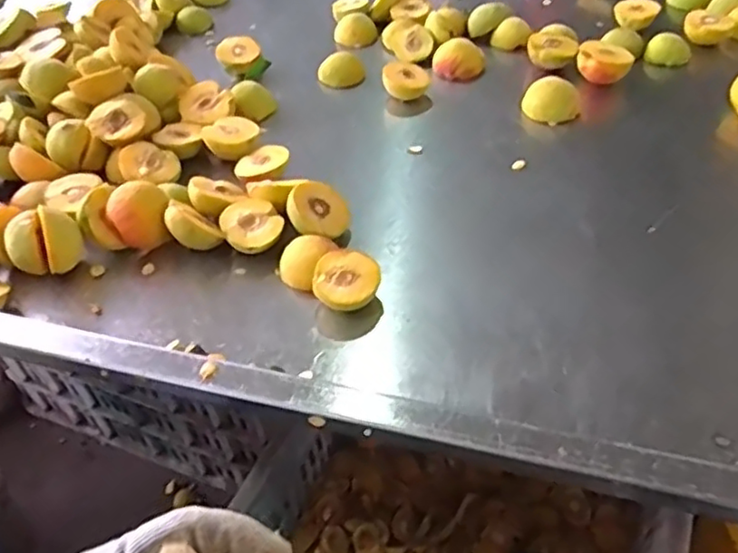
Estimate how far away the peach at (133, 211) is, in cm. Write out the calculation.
Opposite edges: (138, 180), (138, 249)
Physical size ≈ 6.6 cm
Size in the image = 249 − 180 = 69 px
Focal length ≈ 650 px
Depth = focal length × physical size / size in the image = 650 × 6.6 / 69 = 62.2 cm
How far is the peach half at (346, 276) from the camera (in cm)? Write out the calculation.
Opposite edges: (312, 280), (381, 280)
Physical size ≈ 5.9 cm
Size in the image = 381 − 312 = 69 px
Depth = focal length × physical size / size in the image = 650 × 5.9 / 69 = 55.6 cm
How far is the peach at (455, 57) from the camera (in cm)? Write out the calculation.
Opposite edges: (432, 60), (485, 60)
Physical size ≈ 7.1 cm
Size in the image = 485 − 432 = 53 px
Depth = focal length × physical size / size in the image = 650 × 7.1 / 53 = 87.1 cm
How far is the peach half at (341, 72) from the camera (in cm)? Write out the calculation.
Opposite edges: (317, 72), (365, 72)
Physical size ≈ 6.4 cm
Size in the image = 365 − 317 = 48 px
Depth = focal length × physical size / size in the image = 650 × 6.4 / 48 = 86.7 cm
